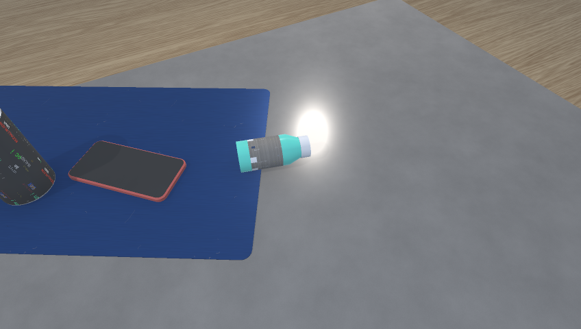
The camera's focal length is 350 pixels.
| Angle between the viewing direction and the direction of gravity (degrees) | 40° |
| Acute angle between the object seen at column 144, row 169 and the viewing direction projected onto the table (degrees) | 73° |
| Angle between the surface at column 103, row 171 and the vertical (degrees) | 90° |
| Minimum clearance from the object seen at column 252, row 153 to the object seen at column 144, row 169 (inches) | 2.9 in |
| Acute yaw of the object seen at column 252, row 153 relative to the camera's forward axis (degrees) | 79° |
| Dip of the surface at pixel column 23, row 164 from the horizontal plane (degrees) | 90° |
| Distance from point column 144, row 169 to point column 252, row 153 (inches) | 6.0 in |
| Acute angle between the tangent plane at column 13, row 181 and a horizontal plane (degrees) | 90° |
